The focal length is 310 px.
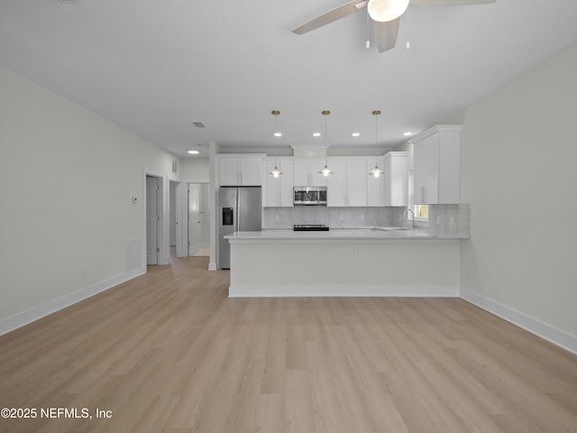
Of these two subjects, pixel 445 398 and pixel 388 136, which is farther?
pixel 388 136

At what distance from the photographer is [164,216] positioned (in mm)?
7098

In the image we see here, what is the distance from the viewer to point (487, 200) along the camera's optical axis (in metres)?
3.86

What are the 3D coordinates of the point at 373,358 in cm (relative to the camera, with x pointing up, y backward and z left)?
(-118, -253, -71)

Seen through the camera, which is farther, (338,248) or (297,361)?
(338,248)

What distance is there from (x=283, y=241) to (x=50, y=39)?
327 cm

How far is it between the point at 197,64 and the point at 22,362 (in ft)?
9.95

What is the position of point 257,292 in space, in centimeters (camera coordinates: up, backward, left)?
(-111, -445, 45)

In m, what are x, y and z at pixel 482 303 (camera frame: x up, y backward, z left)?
(-1.12, -3.91, -2.49)

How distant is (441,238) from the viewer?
4289 mm

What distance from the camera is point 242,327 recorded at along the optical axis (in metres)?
3.23

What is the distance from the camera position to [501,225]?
142 inches

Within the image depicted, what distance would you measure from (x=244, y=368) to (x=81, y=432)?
41.8 inches

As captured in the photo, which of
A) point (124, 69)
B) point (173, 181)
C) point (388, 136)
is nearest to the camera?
point (124, 69)

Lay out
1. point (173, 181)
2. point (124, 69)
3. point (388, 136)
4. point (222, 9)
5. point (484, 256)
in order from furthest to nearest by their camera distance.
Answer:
1. point (173, 181)
2. point (388, 136)
3. point (484, 256)
4. point (124, 69)
5. point (222, 9)

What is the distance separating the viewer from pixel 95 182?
15.0 ft

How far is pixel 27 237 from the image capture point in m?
3.37

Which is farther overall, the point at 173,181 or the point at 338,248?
the point at 173,181

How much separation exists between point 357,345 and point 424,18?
9.06 feet

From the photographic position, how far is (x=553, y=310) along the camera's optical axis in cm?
292

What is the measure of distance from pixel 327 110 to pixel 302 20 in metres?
2.13

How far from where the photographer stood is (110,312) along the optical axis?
3730mm

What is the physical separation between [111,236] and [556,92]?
19.7 ft
